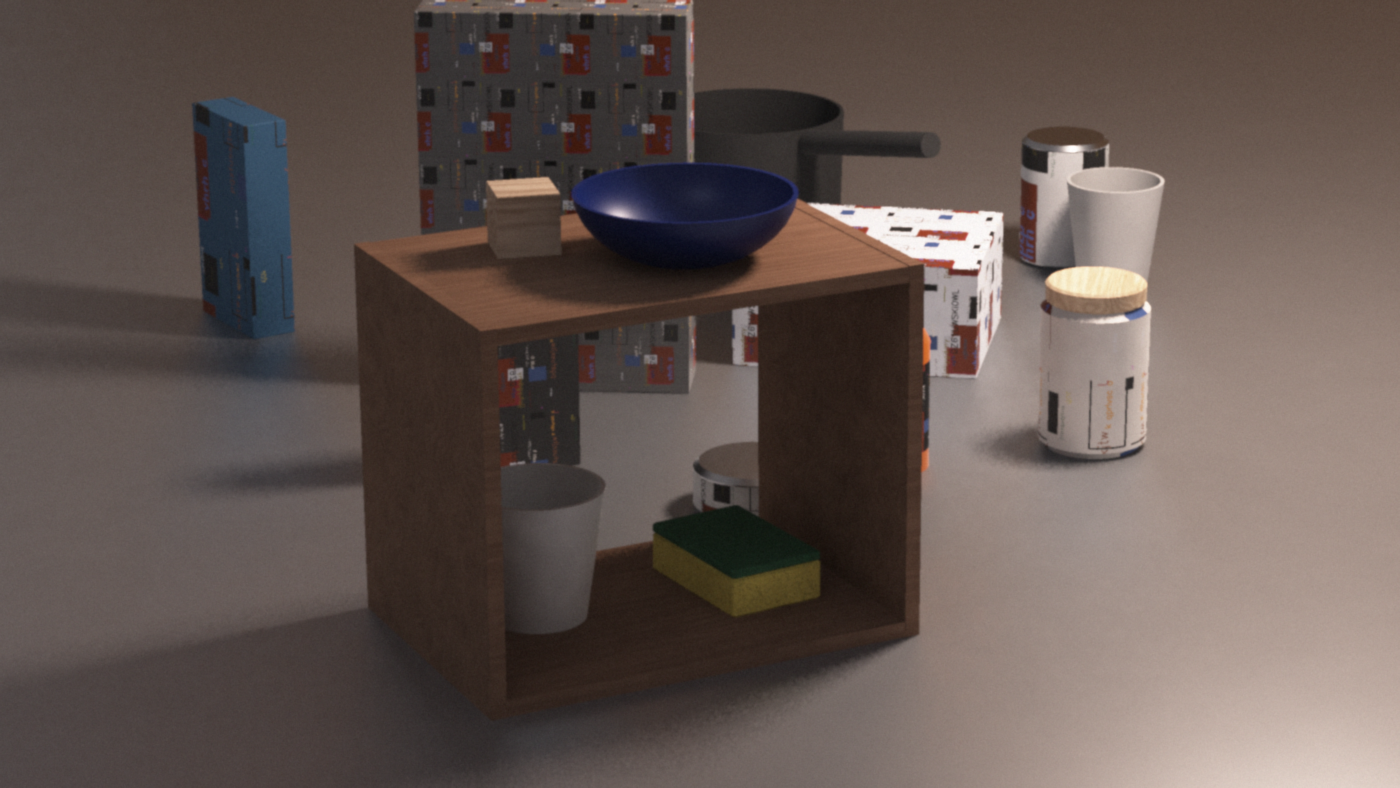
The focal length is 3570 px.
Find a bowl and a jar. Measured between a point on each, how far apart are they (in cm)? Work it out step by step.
Bowl: at (685, 200), depth ≈ 227.3 cm
Jar: at (1093, 362), depth ≈ 256.5 cm
Difference across the image ≈ 30.9 cm
Depth difference = 256.5 − 227.3 = 29.2 cm
Straight-line distance = √(difference across the image² + depth difference²) = √(30.9² + 29.2²) = 42.5 cm
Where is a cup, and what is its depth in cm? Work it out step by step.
Pixel: (1114, 217)
Edges: (1070, 213), (1156, 227)
Span in pixels = √((1156 − 1070)² + (227 − 213)²) = 87 px
Real span ≈ 7.2 cm
Distance = focal length × real span ÷ span in pixels = 3570 × 7.2 ÷ 87 = 295.4 cm
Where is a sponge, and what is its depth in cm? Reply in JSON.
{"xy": [736, 560], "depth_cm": 228.8}
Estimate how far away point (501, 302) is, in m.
2.133
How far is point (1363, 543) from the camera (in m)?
2.430
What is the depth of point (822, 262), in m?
2.208
